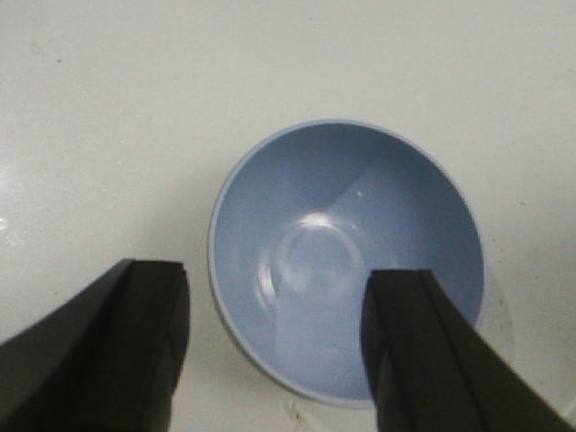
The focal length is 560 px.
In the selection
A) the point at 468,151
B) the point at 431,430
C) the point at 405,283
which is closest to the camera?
the point at 431,430

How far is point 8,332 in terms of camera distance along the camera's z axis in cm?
30.6

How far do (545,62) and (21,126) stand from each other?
344 millimetres

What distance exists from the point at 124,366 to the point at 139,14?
32.7 cm

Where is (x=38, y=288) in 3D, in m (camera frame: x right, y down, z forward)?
(-0.136, 0.039, 0.314)

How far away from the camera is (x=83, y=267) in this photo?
0.319 meters

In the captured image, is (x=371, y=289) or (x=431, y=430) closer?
(x=431, y=430)

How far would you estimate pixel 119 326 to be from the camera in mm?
98

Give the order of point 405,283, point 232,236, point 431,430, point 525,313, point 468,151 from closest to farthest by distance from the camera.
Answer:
point 431,430 → point 405,283 → point 232,236 → point 525,313 → point 468,151

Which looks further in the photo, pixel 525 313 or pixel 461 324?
pixel 525 313

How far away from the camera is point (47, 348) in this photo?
0.083m

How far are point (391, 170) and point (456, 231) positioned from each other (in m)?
0.045

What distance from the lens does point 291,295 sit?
0.308 m

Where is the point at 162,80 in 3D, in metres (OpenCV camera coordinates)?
(-0.080, -0.086, 0.356)

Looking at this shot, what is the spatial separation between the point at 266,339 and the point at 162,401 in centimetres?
18.8

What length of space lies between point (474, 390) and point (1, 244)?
0.987 feet

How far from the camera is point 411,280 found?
0.109 metres

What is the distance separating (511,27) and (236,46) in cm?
19.4

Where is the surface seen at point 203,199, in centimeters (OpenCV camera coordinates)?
(-5.0, -1.0, 33.6)

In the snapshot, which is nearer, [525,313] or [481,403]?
[481,403]

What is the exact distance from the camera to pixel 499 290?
1.108 feet

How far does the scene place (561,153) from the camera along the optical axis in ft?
1.203

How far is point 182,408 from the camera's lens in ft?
0.998
